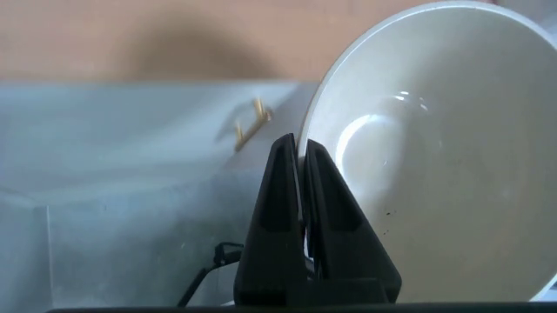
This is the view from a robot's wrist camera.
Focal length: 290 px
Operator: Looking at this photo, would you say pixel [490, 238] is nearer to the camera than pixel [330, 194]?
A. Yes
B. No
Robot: B
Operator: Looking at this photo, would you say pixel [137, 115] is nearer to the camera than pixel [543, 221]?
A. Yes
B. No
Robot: B
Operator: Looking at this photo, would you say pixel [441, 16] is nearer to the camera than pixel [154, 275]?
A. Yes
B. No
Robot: A
